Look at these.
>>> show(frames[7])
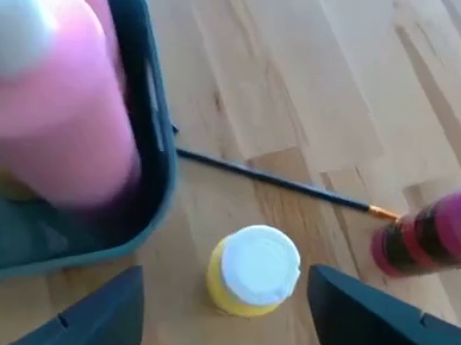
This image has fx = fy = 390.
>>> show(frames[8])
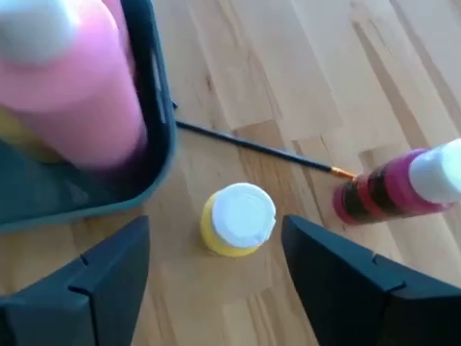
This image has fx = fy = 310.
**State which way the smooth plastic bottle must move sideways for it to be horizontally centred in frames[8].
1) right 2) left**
1

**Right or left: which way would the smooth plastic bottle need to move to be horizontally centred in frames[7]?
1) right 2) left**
1

